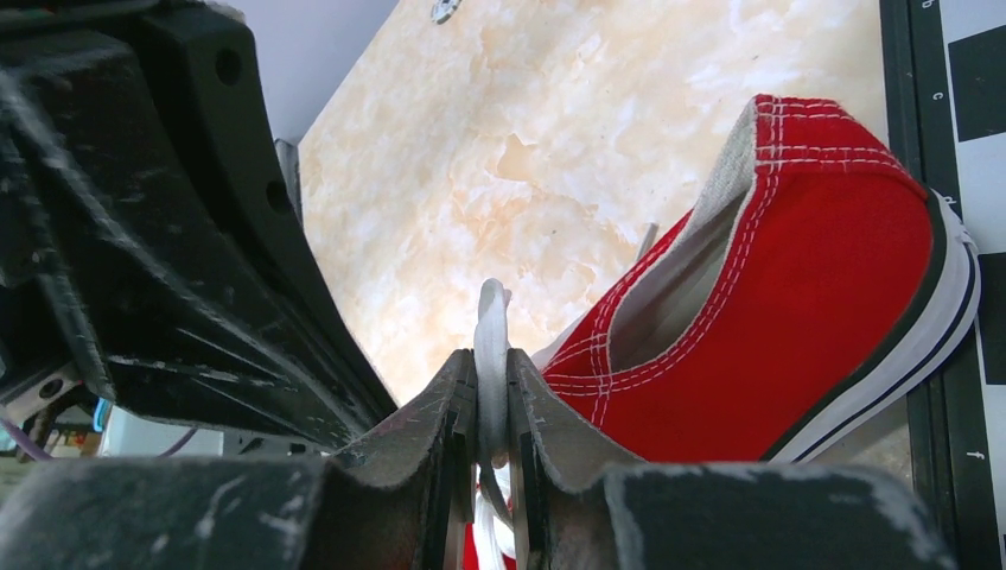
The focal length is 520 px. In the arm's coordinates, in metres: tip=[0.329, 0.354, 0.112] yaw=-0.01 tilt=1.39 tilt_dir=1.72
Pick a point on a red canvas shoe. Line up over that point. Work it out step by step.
Red canvas shoe: pixel (790, 309)
Going straight down, the gripper lands at: (646, 416)
Gap right in the image ≈ 0.074 m
Gap up in the image ≈ 0.005 m
Image right, in the arm's axes = (cos(yaw), sin(yaw)) = (cos(-0.01), sin(-0.01)) = (1.000, -0.010)
Image up, in the arm's axes = (-sin(yaw), cos(yaw)) = (0.010, 1.000)
Move = gap right × image right + gap up × image up = 0.074 × (1.000, -0.010) + 0.005 × (0.010, 1.000) = (0.074, 0.004) m
New position = tip + move = (0.329, 0.354) + (0.074, 0.004) = (0.403, 0.358) m
Length of the move = √(0.074² + 0.004²) = 0.074 m
Lined up to begin with (within 0.02 m)? 0.074 ≥ 0.02, so no
